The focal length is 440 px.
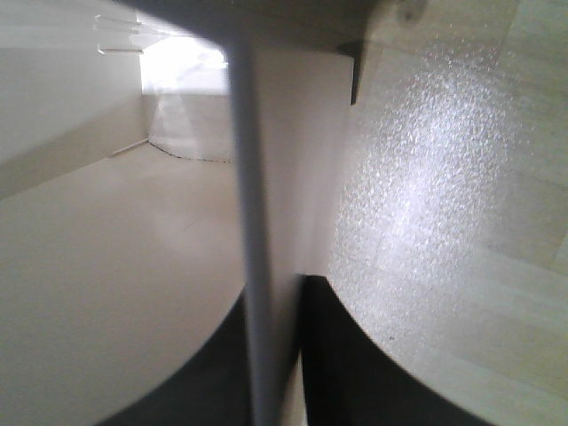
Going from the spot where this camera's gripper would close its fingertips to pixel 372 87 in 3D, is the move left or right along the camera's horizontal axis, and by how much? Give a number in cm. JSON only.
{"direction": "right", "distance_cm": 13.6}

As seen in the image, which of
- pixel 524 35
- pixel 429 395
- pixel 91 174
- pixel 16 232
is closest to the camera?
pixel 429 395

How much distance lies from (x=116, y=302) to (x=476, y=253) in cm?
61.4

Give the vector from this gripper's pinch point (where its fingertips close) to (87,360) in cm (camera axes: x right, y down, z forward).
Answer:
(-9.0, 4.3, 7.9)

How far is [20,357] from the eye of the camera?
0.196 meters

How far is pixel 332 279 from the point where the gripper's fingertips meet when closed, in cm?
67.1

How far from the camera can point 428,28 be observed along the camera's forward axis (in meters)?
0.676

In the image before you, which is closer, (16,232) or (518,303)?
(16,232)

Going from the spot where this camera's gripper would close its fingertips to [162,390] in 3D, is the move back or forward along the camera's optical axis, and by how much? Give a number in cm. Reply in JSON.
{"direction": "back", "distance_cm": 3.8}

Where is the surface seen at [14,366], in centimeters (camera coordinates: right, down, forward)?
(-11.7, 7.3, 18.9)

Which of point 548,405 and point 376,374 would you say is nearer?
point 376,374

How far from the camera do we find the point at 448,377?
0.757m

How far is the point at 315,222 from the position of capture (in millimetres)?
173

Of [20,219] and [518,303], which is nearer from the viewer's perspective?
[20,219]

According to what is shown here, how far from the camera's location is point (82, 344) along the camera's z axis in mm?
208

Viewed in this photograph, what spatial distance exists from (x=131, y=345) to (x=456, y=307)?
2.100ft

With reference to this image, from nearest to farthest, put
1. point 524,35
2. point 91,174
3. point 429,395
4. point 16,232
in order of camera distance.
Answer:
point 429,395 → point 16,232 → point 91,174 → point 524,35

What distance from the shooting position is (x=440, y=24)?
671mm

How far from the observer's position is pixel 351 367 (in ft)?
0.246

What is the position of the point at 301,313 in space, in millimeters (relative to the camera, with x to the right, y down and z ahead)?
(3, 25, 94)

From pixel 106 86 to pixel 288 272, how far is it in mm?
433

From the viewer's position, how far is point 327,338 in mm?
84

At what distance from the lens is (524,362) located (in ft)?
2.373

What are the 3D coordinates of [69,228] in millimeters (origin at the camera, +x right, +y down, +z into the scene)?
(-168, 23, 341)

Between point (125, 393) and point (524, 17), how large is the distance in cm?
70.9

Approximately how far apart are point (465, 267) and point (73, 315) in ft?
2.085

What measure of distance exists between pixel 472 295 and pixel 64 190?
24.51 inches
